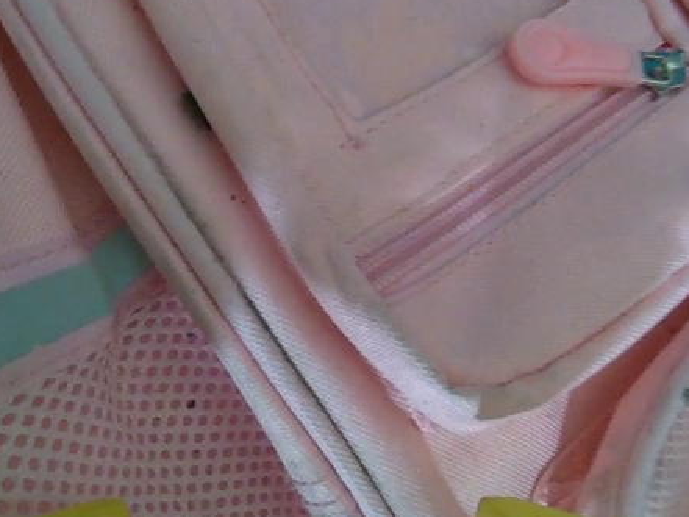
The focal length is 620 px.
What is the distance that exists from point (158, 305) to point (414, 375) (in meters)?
0.048

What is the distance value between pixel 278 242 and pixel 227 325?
0.056 feet

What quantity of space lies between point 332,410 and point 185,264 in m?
0.036

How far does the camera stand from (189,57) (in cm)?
10.4

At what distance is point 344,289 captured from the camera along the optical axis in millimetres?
106

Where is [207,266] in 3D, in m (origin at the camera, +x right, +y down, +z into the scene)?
(-0.024, 0.001, 0.104)

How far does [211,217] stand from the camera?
103mm

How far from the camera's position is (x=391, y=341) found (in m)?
0.107

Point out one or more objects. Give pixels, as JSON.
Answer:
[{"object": "pink mesh pocket", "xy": [105, 444]}]

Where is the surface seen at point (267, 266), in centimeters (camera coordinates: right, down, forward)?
(-1.3, 0.1, 10.5)

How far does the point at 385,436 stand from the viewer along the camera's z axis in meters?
0.108

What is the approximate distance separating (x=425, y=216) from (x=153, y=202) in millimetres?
49

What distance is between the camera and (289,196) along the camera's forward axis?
10.7 cm

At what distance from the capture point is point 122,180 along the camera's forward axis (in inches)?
4.02

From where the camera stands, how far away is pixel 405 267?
113 mm
